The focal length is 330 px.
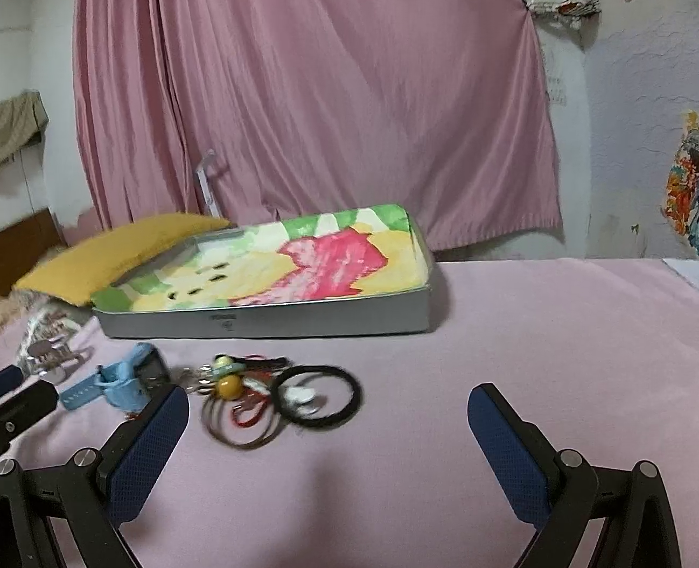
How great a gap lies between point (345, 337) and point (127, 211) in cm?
197.1

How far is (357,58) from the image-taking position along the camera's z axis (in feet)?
3.49

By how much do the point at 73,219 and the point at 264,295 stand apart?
2.52 meters

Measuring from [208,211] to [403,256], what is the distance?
1.38m

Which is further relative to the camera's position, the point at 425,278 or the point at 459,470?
the point at 425,278

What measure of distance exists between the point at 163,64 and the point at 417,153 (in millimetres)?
1272

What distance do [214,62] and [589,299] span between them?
161.4 cm

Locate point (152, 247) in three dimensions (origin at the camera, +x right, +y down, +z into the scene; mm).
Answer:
(-478, -92, 701)

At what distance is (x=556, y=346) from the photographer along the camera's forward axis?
212mm

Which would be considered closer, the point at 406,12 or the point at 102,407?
the point at 102,407

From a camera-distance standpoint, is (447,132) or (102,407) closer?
(102,407)

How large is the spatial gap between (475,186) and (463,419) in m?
1.25

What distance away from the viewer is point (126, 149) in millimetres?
1427

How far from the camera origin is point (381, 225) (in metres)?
0.45

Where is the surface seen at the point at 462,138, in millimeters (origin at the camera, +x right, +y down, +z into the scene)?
(449, -568, 1153)

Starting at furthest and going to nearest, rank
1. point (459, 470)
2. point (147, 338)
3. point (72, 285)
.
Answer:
point (72, 285) → point (147, 338) → point (459, 470)

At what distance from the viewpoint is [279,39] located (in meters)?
1.07

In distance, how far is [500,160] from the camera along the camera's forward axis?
1.16 metres

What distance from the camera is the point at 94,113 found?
131.0cm

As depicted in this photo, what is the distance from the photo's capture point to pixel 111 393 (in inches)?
7.03

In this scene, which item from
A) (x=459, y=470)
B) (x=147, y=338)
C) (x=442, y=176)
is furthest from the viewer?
(x=442, y=176)

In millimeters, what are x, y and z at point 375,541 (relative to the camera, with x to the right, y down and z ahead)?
(14, 115, 115)

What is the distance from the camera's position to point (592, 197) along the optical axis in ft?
3.75
